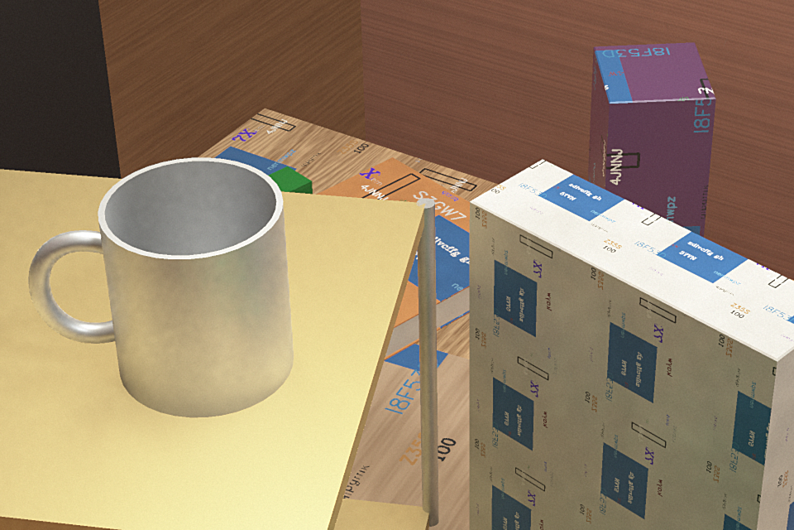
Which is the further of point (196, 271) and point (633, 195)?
point (633, 195)

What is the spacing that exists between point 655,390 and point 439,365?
40.7 centimetres

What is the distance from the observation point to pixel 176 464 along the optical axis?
2.737 feet

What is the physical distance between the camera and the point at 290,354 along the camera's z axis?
2.902 ft

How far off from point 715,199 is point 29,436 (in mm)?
831

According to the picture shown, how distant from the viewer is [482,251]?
3.017 ft

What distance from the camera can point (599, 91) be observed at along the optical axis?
1198mm

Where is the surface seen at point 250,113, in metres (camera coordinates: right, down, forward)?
(-0.246, -0.254, 3.102)

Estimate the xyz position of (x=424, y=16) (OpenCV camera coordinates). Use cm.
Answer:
(2.4, -21.8, 162.5)

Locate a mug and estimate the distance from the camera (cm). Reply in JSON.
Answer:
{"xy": [187, 305], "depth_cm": 82.4}

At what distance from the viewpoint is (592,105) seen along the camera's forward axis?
1232mm

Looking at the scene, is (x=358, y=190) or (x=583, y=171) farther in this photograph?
(x=583, y=171)

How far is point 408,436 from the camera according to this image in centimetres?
120.5

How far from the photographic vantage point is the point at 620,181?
118.9 cm

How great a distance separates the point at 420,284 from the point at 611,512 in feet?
0.58

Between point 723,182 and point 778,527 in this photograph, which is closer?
point 778,527

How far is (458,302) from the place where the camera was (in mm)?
1303

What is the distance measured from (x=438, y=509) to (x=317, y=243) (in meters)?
0.24
